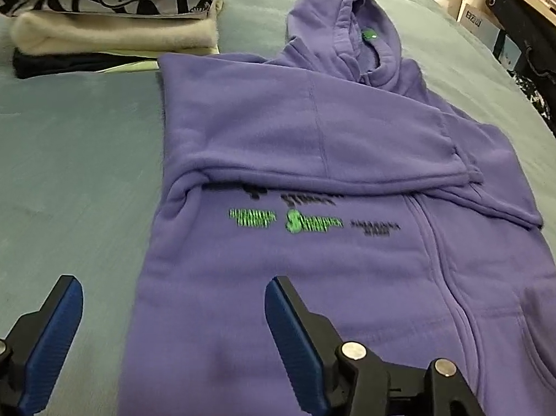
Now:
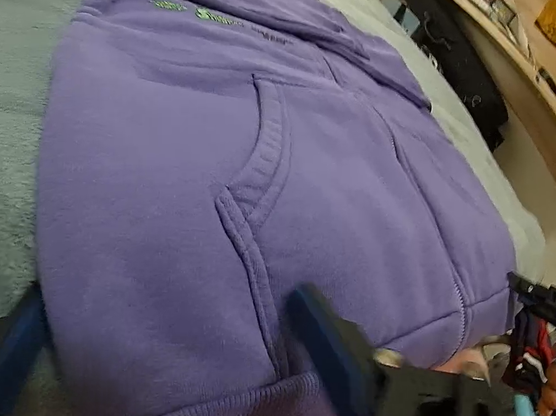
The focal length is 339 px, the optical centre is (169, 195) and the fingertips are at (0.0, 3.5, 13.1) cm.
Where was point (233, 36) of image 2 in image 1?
[325, 258]
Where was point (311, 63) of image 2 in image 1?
[413, 258]
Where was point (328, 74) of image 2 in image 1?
[434, 262]
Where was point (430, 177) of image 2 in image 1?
[504, 396]
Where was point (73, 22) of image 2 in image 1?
[138, 304]
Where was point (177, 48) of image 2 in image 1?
[257, 319]
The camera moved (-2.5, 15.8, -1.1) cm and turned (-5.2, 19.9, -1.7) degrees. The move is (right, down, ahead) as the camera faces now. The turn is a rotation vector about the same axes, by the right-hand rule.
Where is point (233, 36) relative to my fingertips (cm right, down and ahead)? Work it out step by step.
Match in image 1: (325, 258)
Lens distortion: too large to triangulate
Depth: about 25.5 cm
Right of the camera: about 5.4 cm
Down from the camera: about -13.2 cm
Offset = (right, down, depth) - fingertips = (5.4, -13.2, 25.5) - (0.0, 3.5, 13.1) = (5.4, -16.7, 12.4) cm
If I closed now, would that point be between the fingertips? no
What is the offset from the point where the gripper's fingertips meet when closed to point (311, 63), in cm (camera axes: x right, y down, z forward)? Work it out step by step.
Match in image 1: (413, 258)
Lens distortion: too large to triangulate
Depth: about 28.5 cm
Right of the camera: about 13.5 cm
Down from the camera: about -12.7 cm
Offset = (right, down, depth) - fingertips = (13.5, -12.7, 28.5) - (0.0, 3.5, 13.1) = (13.5, -16.2, 15.4) cm
If I closed now, would that point be between the fingertips? no
